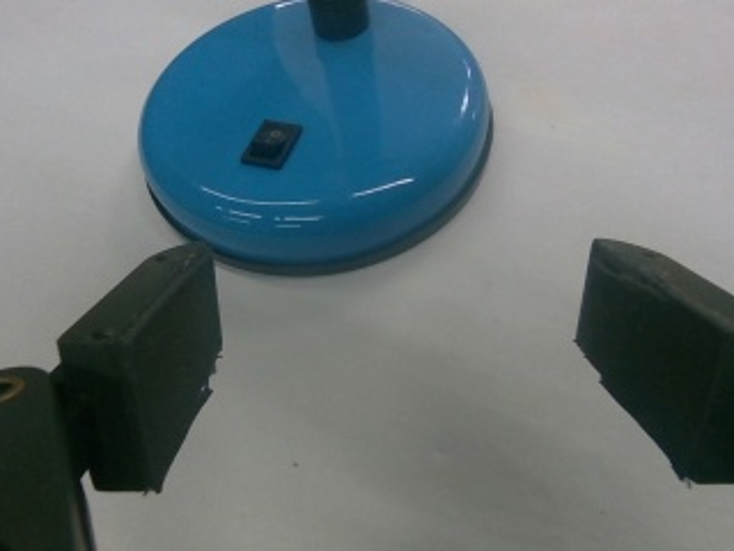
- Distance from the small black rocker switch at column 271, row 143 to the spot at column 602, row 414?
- 0.136 m
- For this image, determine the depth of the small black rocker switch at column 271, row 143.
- 0.174 m
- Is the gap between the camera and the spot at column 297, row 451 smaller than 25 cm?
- yes
